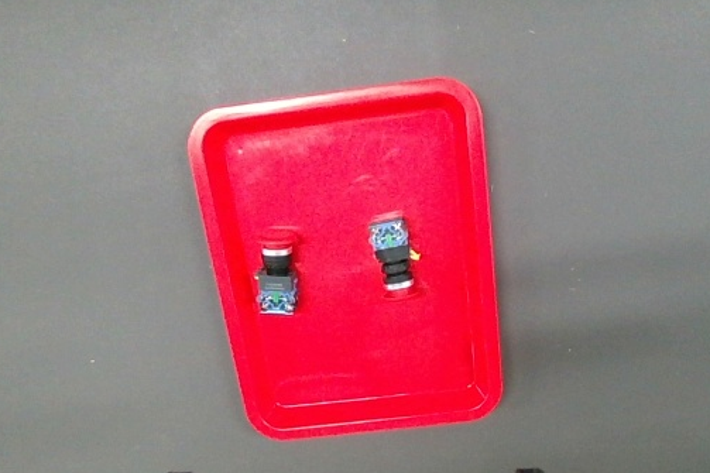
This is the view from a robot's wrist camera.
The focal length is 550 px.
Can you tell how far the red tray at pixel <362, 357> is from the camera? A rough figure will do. 58 cm.
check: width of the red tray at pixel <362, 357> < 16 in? Yes.
